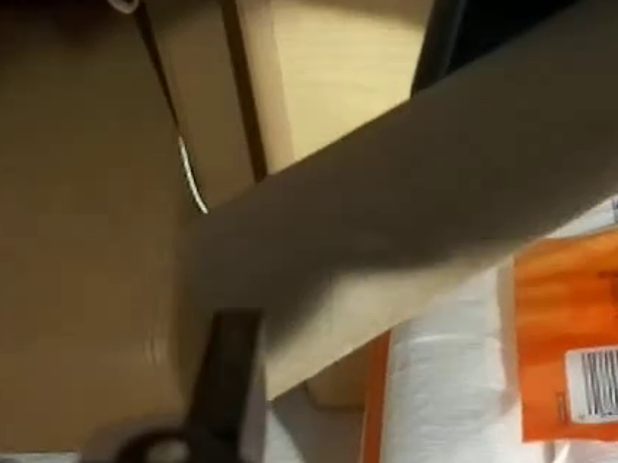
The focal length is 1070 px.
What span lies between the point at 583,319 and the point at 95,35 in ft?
1.963

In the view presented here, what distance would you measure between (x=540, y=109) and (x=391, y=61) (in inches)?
18.50

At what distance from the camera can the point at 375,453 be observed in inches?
21.93

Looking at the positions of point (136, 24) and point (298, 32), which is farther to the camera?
point (136, 24)

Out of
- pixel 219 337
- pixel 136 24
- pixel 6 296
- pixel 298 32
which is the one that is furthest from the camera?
pixel 136 24

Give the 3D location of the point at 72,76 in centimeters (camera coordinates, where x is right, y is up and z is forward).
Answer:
(-21.2, 13.9, 96.7)

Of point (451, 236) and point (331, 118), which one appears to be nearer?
point (451, 236)

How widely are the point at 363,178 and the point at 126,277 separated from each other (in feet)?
2.013

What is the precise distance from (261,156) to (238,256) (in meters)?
0.597

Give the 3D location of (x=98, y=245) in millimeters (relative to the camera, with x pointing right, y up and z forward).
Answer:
(-168, -11, 863)

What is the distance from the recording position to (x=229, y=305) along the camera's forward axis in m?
0.254

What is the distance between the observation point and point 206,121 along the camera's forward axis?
2.929ft

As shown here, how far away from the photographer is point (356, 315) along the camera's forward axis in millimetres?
258

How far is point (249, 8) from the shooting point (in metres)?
0.702

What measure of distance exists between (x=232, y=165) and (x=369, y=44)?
249mm

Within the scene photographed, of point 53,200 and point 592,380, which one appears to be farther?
point 53,200

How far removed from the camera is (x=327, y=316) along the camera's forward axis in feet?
0.837

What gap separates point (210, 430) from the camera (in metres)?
0.126

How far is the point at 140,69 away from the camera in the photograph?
3.172 ft

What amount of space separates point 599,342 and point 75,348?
42.7cm

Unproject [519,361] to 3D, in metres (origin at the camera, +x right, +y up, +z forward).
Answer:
(0.109, -0.067, 0.549)

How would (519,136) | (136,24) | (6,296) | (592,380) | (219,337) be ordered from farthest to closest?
(136,24), (6,296), (592,380), (519,136), (219,337)

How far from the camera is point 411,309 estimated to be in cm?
26.5
